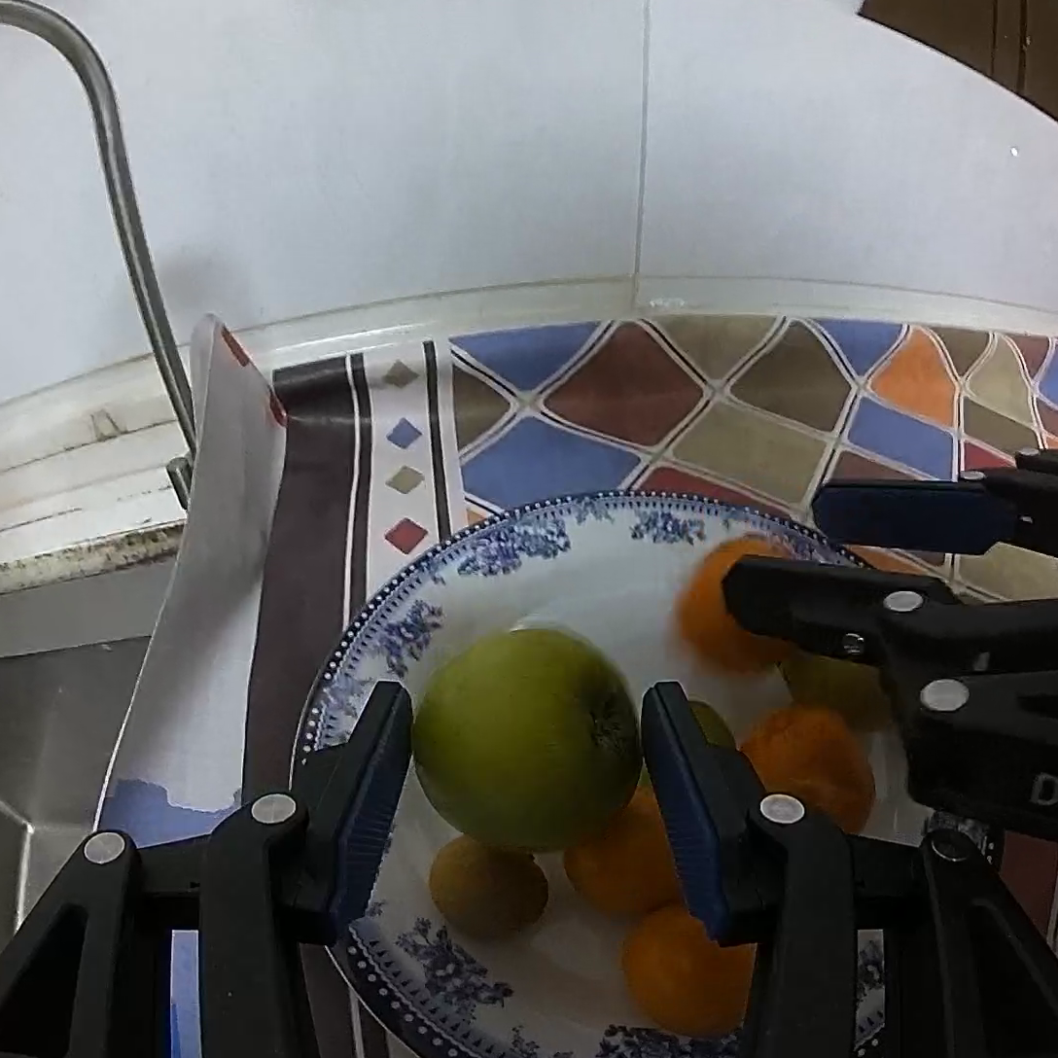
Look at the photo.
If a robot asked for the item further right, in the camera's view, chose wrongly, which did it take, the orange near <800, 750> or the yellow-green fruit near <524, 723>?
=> the yellow-green fruit
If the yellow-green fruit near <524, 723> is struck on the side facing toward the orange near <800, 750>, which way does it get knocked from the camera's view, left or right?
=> left
